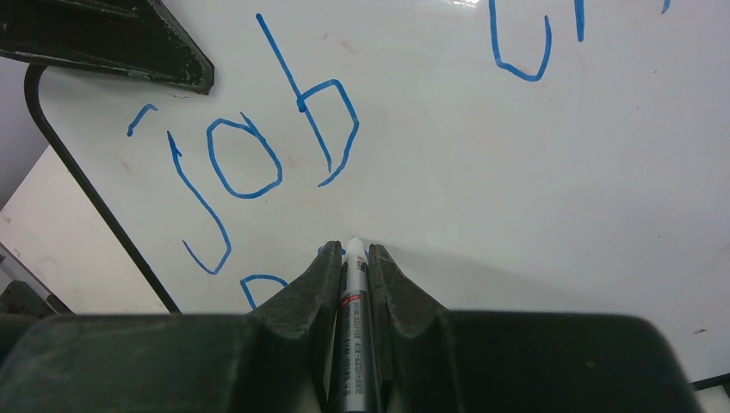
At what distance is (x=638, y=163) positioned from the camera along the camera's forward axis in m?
0.167

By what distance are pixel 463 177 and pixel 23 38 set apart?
7.40 inches

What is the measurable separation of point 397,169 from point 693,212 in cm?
14.0

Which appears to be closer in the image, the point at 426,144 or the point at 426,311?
the point at 426,311

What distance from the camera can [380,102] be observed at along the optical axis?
166mm

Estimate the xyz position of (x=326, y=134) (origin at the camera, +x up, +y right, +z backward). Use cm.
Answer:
(3.3, -1.6, -17.2)

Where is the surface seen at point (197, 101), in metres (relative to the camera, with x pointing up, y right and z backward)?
(0.048, -0.075, -0.170)

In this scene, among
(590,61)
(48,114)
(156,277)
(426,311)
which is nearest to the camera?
(426,311)

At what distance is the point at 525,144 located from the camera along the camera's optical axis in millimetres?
168

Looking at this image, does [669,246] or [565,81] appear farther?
[669,246]

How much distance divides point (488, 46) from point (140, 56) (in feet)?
0.477

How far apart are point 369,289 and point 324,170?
0.262 feet

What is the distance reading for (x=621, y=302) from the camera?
7.53 inches

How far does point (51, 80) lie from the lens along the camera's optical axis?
17.0cm

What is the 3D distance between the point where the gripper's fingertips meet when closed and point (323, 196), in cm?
4.3

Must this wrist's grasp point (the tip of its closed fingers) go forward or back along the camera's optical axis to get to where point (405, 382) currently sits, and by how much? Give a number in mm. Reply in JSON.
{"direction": "back", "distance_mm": 97}

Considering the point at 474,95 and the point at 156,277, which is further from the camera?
the point at 156,277

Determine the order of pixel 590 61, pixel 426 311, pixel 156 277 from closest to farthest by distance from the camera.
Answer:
pixel 426 311, pixel 590 61, pixel 156 277

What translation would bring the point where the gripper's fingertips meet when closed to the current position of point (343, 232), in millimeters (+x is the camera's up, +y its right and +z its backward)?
(5, -6, -39)

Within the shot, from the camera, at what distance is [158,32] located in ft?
0.499

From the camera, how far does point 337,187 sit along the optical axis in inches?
7.10

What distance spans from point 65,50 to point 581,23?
0.683ft

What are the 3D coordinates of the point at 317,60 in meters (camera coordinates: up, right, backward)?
(0.063, -0.019, -0.162)

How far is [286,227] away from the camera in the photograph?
189 millimetres

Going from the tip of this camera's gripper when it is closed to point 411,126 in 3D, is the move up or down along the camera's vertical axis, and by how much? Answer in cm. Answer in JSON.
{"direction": "up", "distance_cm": 5.4}

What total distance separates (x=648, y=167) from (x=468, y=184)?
3.17 inches

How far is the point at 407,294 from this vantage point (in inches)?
3.59
